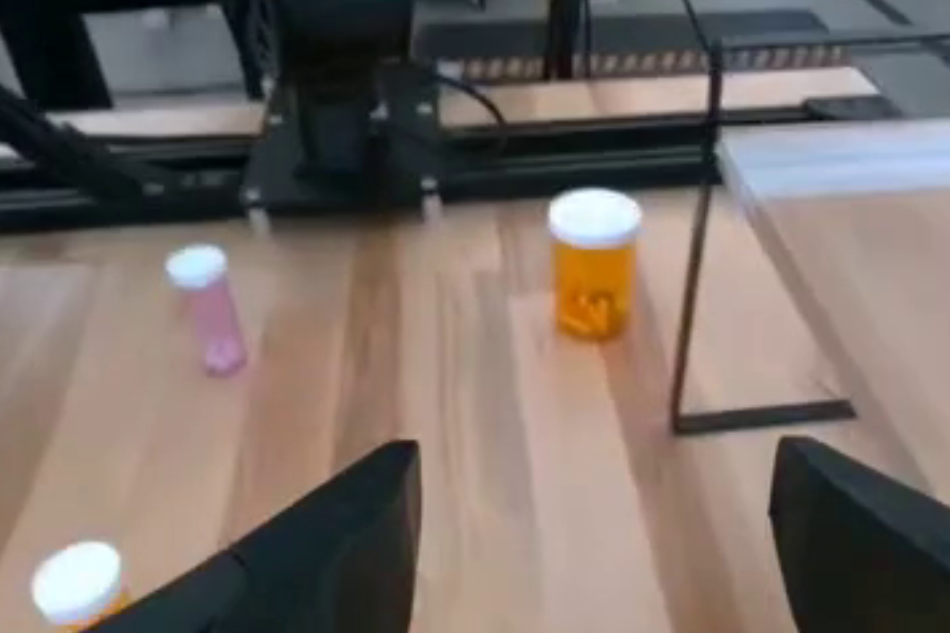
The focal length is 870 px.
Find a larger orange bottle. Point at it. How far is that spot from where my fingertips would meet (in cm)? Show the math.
Where the fingertips would meet: at (603, 475), depth ≈ 10.9 cm
Larger orange bottle: at (591, 266), depth ≈ 42.6 cm
Forward = object depth - fingertip depth = 42.6 - 10.9 = 31.7 cm
Right of the fingertips ≈ 2.5 cm
Down from the fingertips ≈ -4.8 cm
Total distance = √(forward² + right² + down²) = √(31.7² + 2.5² + (-4.8)²) = 32.2 cm
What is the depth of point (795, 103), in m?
0.654
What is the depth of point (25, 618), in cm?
32.8
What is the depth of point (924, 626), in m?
0.072
